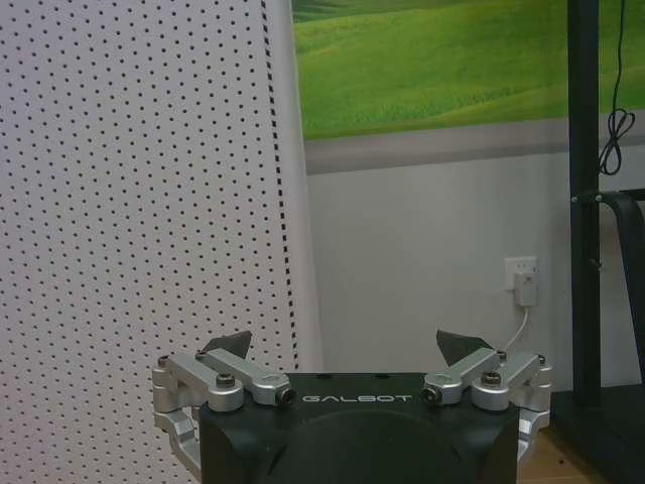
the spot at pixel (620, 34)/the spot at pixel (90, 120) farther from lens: the spot at pixel (620, 34)
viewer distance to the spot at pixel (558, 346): 40.5 inches
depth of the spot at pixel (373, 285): 40.1 inches
